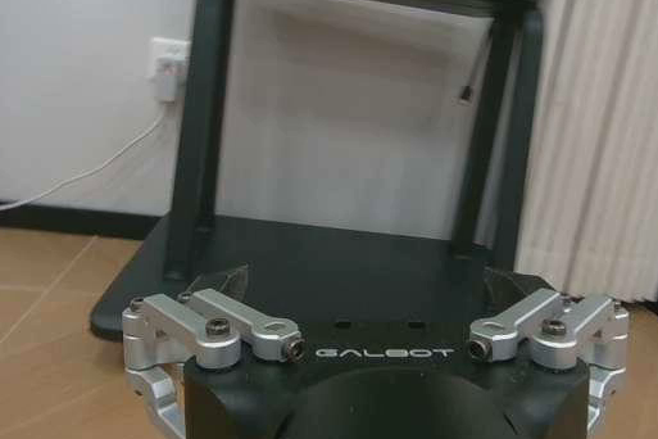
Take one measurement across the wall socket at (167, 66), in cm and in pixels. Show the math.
True size ~ 12.5 cm
Edges: (165, 102), (170, 39)
Size in the image = sqrt((170 - 165)**2 + (102 - 39)**2) = 63 px
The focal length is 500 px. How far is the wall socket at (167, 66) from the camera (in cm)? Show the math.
Distance = focal length * true size / size in the image = 500 * 12.5 / 63 = 99.2 cm
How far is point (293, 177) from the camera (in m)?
1.10
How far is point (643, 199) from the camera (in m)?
1.03
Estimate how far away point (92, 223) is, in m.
1.06
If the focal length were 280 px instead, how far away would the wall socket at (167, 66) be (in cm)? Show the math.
Distance = focal length * true size / size in the image = 280 * 12.5 / 63 = 55.6 cm
